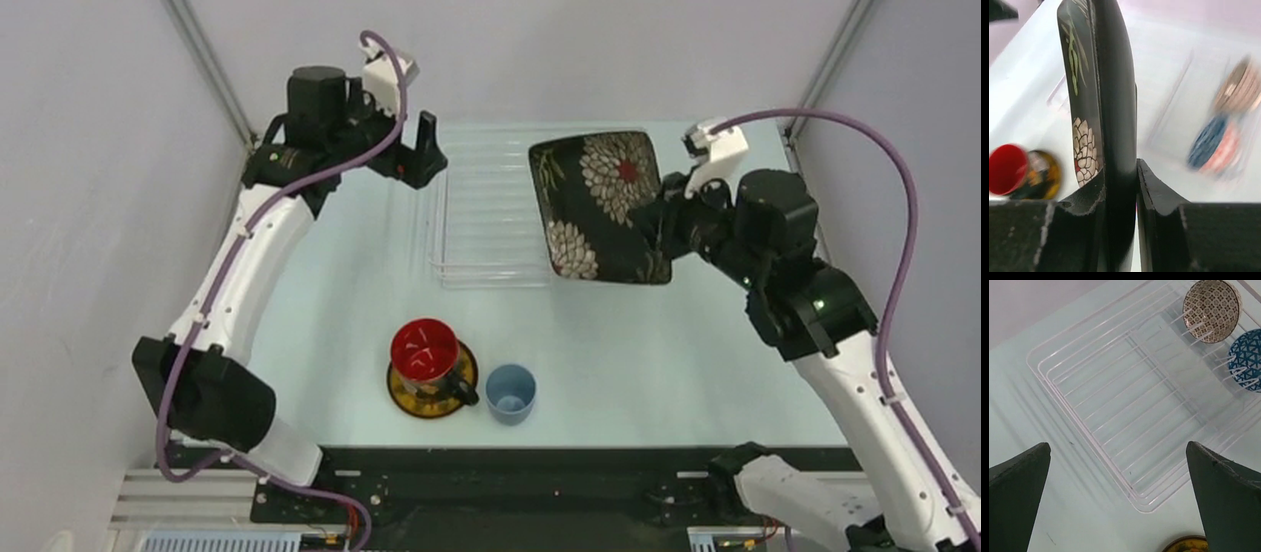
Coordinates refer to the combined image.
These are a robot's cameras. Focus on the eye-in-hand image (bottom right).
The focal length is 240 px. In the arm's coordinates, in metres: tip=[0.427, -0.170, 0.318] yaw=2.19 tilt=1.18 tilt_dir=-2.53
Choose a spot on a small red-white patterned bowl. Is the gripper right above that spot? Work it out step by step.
Small red-white patterned bowl: at (1211, 301)
Going straight down, the gripper lands at: (1116, 475)
Error right in the image: about 0.178 m
Error up in the image: about 0.309 m
Image right, in the arm's axes = (cos(yaw), sin(yaw)) = (cos(2.19), sin(2.19)) = (-0.580, 0.814)
Image up, in the arm's axes = (-sin(yaw), cos(yaw)) = (-0.814, -0.580)
Move = error right * image right + error up * image up = 0.178 * (-0.580, 0.814) + 0.309 * (-0.814, -0.580) = (-0.355, -0.034) m
Goal = tip + move = (0.427, -0.170) + (-0.355, -0.034) = (0.072, -0.204) m
Distance to move = sqrt((-0.355)^2 + (-0.034)^2) = 0.357 m
Lined up (within 0.02 m)? 0.357 >= 0.02, so no
